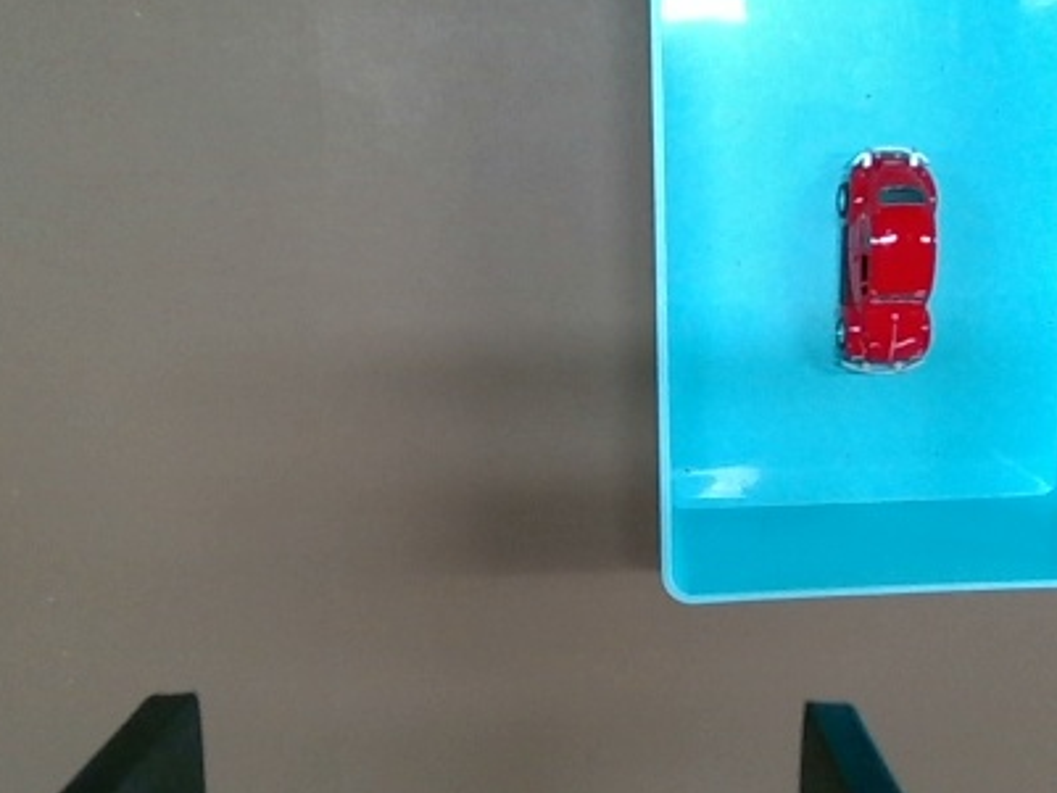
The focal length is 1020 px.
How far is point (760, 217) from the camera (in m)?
0.542
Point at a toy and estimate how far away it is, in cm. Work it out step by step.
Location: (884, 201)
Edges: (885, 370), (889, 152)
Size in pixels = sqrt((889 - 885)^2 + (370 - 152)^2) = 218 px
Actual size ≈ 11.1 cm
Distance = focal length * actual size / size in pixels = 1020 * 11.1 / 218 = 51.9 cm
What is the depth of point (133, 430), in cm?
55.9
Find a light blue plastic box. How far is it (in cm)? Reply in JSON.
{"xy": [1008, 17], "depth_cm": 52.3}
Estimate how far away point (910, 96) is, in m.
0.531
